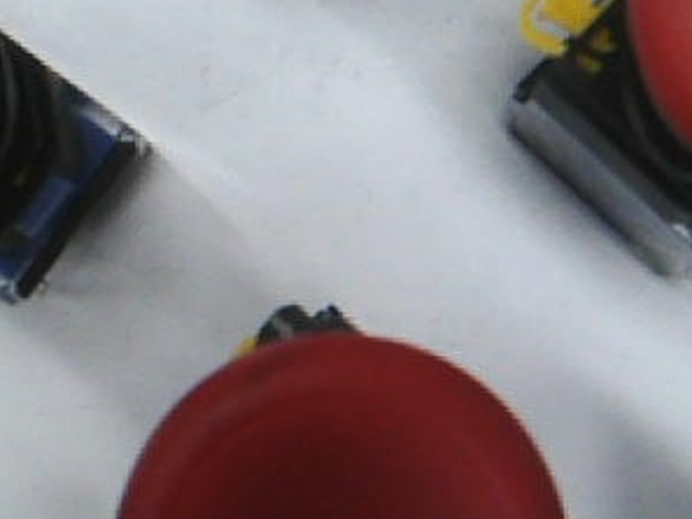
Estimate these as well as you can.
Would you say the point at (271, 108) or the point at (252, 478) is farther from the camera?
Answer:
the point at (271, 108)
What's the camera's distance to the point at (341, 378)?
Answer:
approx. 9.3 centimetres
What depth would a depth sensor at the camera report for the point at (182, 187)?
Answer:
approx. 16.9 centimetres
